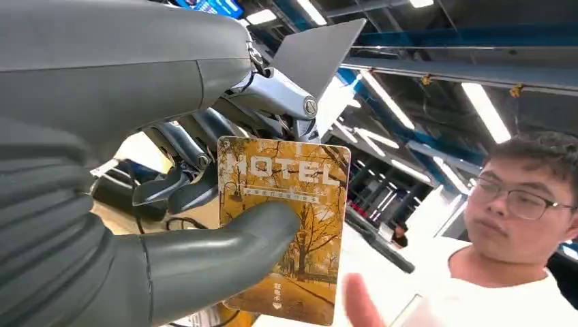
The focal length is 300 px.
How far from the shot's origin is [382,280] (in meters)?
0.369

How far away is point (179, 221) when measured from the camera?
24.50 inches

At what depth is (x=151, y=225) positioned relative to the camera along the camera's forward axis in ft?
1.821

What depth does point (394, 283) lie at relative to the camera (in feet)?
1.239

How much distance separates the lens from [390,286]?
377mm

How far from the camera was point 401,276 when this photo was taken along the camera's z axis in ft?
1.238

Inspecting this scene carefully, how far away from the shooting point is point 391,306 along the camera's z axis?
0.390 meters

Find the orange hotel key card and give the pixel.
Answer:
[319,231]
